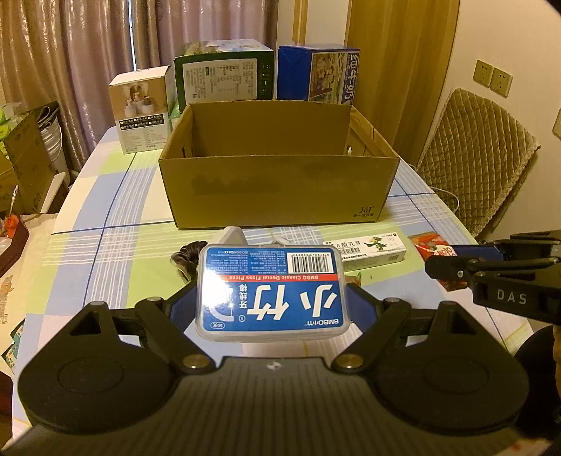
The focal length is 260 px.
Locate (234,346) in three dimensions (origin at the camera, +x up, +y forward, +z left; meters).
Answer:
(-0.140, 0.271, 0.044)

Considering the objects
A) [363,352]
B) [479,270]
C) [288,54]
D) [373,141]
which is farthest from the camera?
[288,54]

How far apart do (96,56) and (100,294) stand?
4.918 feet

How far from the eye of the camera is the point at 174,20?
1.036 metres

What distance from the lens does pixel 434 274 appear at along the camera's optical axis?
172 mm

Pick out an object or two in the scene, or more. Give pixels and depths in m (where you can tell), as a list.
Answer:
- clear dental floss pick box (274,293)
- shared cardboard box (276,164): 0.330 m

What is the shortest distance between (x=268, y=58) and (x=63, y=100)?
1.431m

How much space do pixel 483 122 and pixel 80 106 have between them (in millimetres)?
2019

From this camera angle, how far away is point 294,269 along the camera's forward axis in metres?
0.142

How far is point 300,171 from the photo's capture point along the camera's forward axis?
1.119ft

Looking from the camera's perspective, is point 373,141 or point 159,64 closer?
point 373,141

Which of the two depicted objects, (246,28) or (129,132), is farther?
(246,28)

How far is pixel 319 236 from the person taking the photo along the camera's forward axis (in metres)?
0.406

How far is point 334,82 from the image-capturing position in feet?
2.010

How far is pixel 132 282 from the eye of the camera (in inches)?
12.70

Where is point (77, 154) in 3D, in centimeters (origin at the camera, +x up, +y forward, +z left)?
(44.3, 132.4, 128.6)

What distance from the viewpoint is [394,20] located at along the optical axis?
1.980 ft

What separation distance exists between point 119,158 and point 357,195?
542 millimetres
